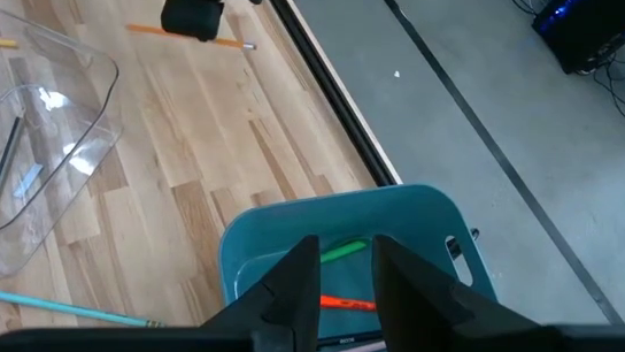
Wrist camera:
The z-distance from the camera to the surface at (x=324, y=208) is 0.41 m.
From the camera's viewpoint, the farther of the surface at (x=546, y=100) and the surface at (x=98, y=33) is the surface at (x=546, y=100).
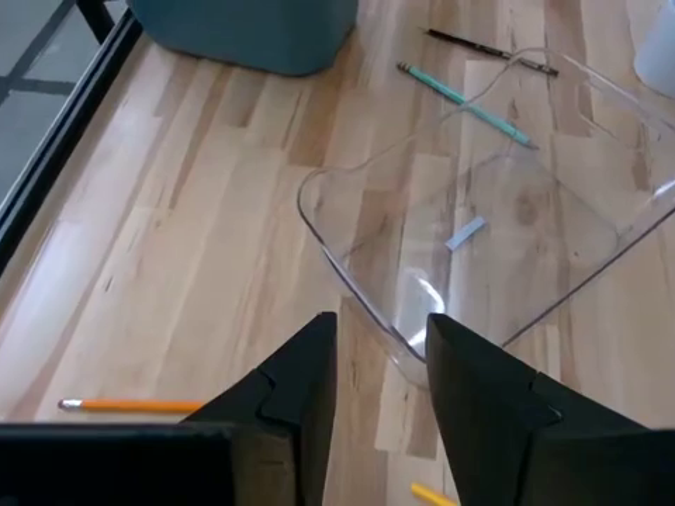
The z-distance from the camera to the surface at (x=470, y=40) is 0.54 m.
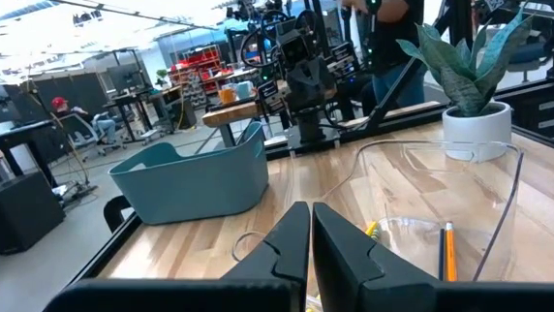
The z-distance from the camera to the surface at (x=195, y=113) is 5.47 m.
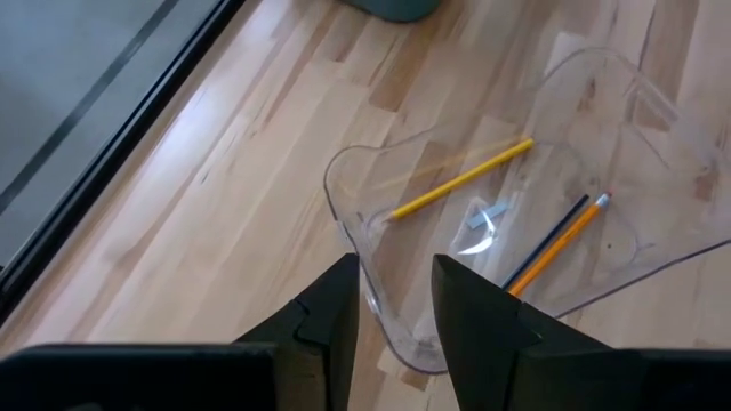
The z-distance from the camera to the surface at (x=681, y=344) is 0.30 m.
